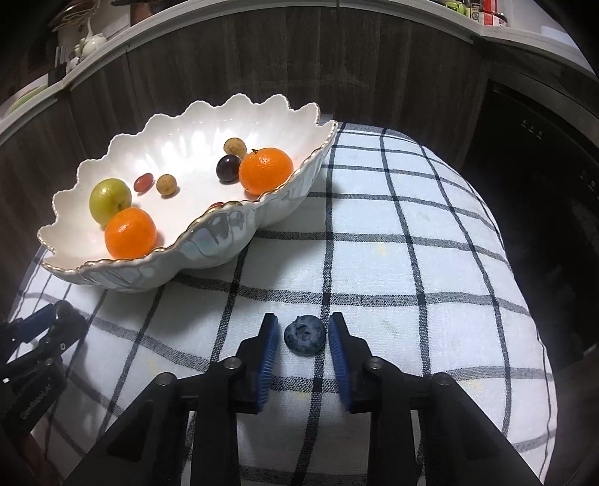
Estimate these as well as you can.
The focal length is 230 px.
Query: To reach the white scalloped bowl at x=184, y=145, does the cloth at x=392, y=242 need to go left or right, judging by the image?
A: left
B: right
Result: A
Query: Pick the green fruit at x=111, y=194 as your reference: is the cloth at x=392, y=242 to the left or to the right in the frame?
A: right
B: left
Result: A
Query: quick depth q: does the white scalloped bowl at x=184, y=145 need to go farther from the cam or closer to the cam to get to the cloth at x=392, y=242?
A: farther
B: closer
Result: B
Query: Hey, the place where the blueberry at x=304, y=335 is: how would the white scalloped bowl at x=184, y=145 have to move to get there, in the camera's left/right, up/down and forward/back?
A: left: 15.8 cm, down: 18.8 cm, back: 13.6 cm
B: right: 15.8 cm, down: 18.8 cm, back: 13.6 cm
C: left: 15.8 cm, up: 18.8 cm, back: 13.6 cm
D: right: 15.8 cm, up: 18.8 cm, back: 13.6 cm
Result: B
Query: Looking at the frame, which way is the green fruit at x=111, y=194 from the blueberry at x=304, y=335, up or down?
A: down
B: up
Result: B
Query: For moving the blueberry at x=304, y=335 to the cloth at x=392, y=242, state the direction in the image: up or down.
A: up
B: down
Result: A
Query: Does the width of the blueberry at x=304, y=335 fall short of 1 cm?
A: No
B: Yes
Result: A
Query: Does the green fruit at x=111, y=194 lie farther from the camera than the white scalloped bowl at x=184, y=145, or closer to it?
A: closer
B: farther
Result: A
